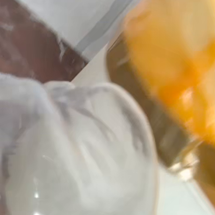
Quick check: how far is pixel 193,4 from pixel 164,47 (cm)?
That's roughly 2.7 centimeters.
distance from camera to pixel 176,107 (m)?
Estimated at 0.192 meters.
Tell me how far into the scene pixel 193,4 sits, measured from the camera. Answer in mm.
The depth is 196 millimeters.
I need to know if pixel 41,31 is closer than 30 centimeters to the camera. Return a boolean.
False
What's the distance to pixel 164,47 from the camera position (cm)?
20.1 centimeters from the camera.
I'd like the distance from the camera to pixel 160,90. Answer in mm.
Maybe 199 millimeters.
